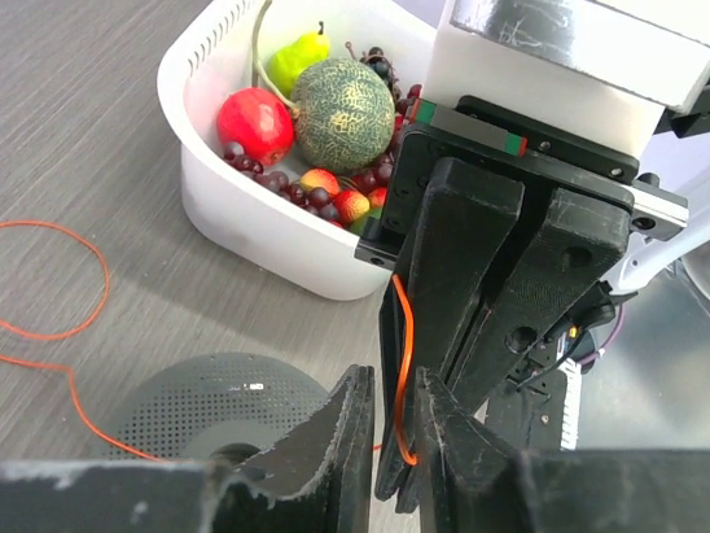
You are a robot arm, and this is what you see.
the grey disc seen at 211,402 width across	7.2 centimeters
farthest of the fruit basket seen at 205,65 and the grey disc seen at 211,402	the fruit basket
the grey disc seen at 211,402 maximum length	15.8 centimeters
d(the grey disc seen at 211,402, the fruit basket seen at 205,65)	29.5 centimeters
